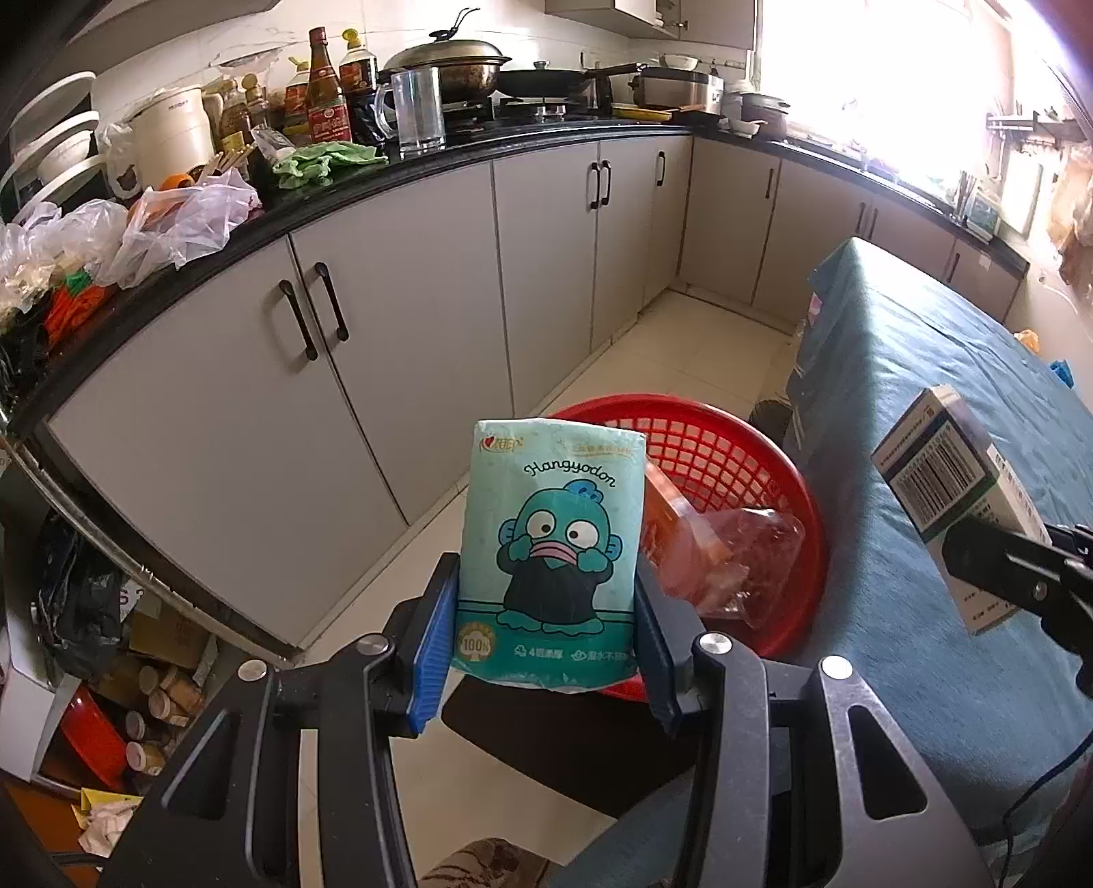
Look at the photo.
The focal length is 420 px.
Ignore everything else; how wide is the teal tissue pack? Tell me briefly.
For the teal tissue pack, the width is 45 millimetres.

